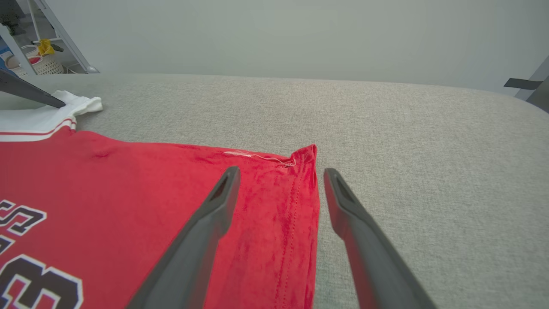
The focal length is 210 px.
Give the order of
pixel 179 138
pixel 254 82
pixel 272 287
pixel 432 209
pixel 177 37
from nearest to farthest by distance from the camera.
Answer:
pixel 272 287 → pixel 432 209 → pixel 179 138 → pixel 254 82 → pixel 177 37

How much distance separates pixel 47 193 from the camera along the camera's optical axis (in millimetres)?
191

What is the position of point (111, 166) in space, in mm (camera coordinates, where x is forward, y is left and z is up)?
(202, 157, -13)

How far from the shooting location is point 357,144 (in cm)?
21.1

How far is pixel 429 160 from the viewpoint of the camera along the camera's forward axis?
0.636ft

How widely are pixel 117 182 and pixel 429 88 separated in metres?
0.39

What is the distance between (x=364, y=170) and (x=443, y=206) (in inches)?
2.54

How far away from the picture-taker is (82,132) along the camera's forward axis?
23.2cm

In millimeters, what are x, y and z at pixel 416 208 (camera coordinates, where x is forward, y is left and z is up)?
(163, -113, -43)

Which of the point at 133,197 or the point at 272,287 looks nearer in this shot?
the point at 272,287

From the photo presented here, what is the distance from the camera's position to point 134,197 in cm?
18.0

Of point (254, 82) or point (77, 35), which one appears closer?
point (254, 82)

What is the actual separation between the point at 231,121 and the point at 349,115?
0.14m

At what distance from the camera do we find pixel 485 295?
0.12 metres

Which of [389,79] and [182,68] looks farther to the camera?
[182,68]

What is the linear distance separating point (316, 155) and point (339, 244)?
0.08 m

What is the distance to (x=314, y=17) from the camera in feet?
1.34

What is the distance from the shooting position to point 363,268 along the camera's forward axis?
0.07 m

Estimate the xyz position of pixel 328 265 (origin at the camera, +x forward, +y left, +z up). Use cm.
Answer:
(14.0, -3.7, -7.5)

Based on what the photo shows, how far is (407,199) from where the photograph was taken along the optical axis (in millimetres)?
168

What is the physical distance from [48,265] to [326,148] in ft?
0.80

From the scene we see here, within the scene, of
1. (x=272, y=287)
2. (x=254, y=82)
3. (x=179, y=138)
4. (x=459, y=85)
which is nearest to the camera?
(x=272, y=287)

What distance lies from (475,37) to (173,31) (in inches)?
24.98
